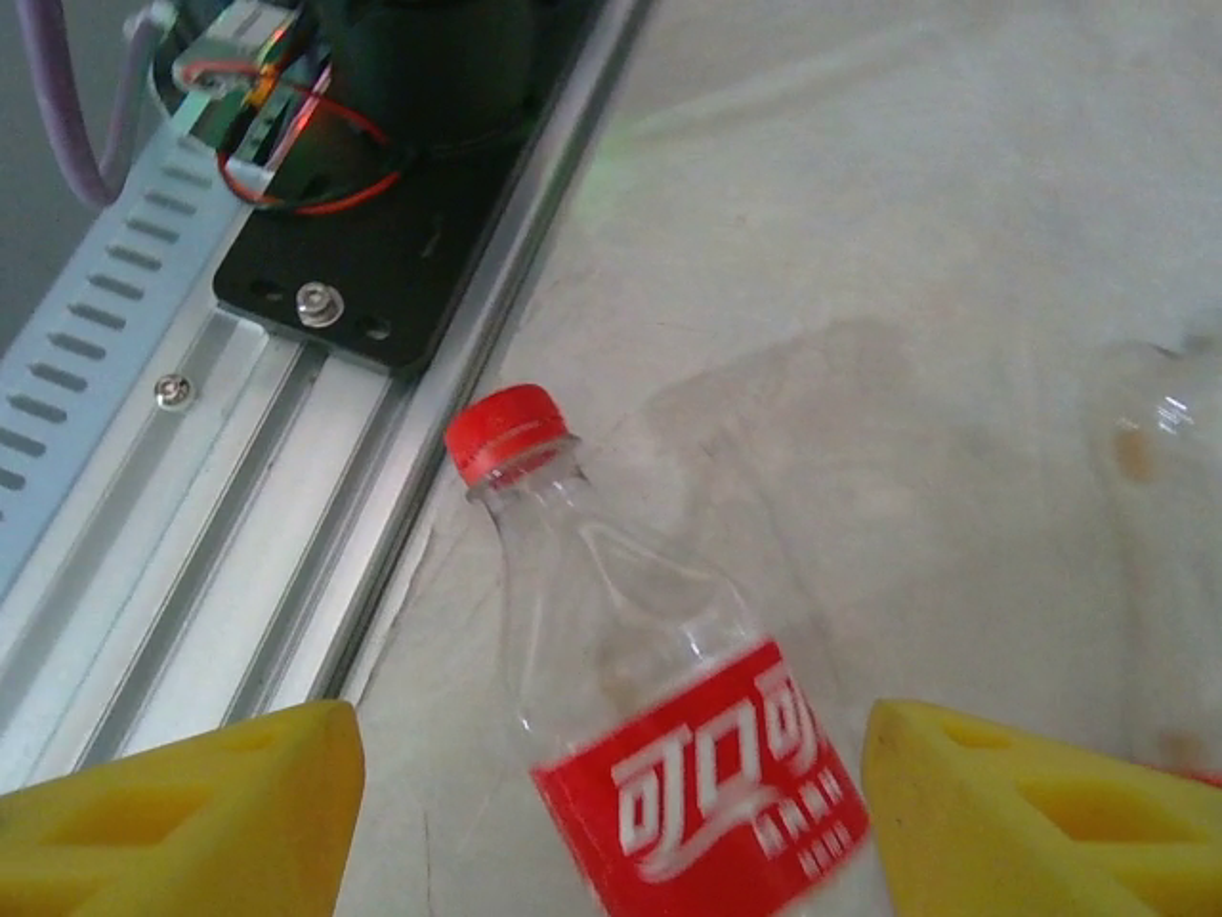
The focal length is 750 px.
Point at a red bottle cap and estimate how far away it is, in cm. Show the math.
Position in the image: (510, 421)
Opposite edges: (450, 456), (553, 401)
Span in the image = √((553 − 450)² + (456 − 401)²) = 117 px
Real span ≈ 2.9 cm
Depth = focal length × real span / span in the image = 750 × 2.9 / 117 = 18.6 cm
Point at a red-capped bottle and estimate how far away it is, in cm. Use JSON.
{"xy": [697, 791], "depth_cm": 14.8}
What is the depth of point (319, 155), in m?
0.241
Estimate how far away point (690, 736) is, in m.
0.152
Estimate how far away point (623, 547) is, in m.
0.185
